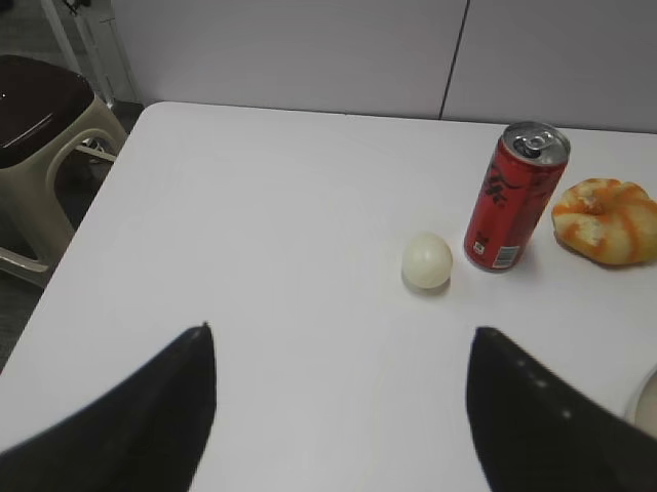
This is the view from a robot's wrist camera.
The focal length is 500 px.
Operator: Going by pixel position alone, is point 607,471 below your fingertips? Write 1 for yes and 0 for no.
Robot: 1
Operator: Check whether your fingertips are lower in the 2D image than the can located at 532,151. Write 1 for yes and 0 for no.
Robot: 1
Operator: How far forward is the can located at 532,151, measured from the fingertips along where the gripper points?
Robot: 29.5 centimeters
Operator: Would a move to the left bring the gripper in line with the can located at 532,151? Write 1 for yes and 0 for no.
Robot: 0
